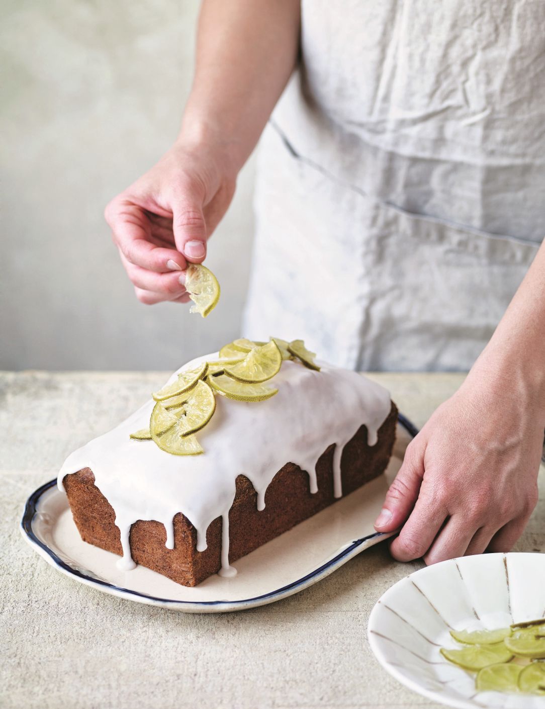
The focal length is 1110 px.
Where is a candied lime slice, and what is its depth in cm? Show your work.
Location: (477, 655)
Endpoints: (444, 657), (512, 653)
Size in the image = sqrt((512 - 444)^2 + (657 - 653)^2) = 68 px
Real size: about 3.9 cm
Distance from the camera = focal length * real size / size in the image = 1110 * 3.9 / 68 = 63.7 cm
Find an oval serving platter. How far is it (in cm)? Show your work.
Location: (253, 570)
Endpoints: (52, 564), (386, 536)
Size in the image = sqrt((386 - 52)^2 + (564 - 536)^2) = 335 px
Real size: about 22.3 cm
Distance from the camera = focal length * real size / size in the image = 1110 * 22.3 / 335 = 73.9 cm
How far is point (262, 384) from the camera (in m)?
0.770
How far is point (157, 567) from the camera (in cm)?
72.2
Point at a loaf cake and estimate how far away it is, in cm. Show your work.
Location: (231, 471)
Endpoints: (78, 528), (395, 409)
Size in the image = sqrt((395 - 78)^2 + (528 - 409)^2) = 339 px
Real size: about 22.6 cm
Distance from the camera = focal length * real size / size in the image = 1110 * 22.6 / 339 = 74.0 cm
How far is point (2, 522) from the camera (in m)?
0.787
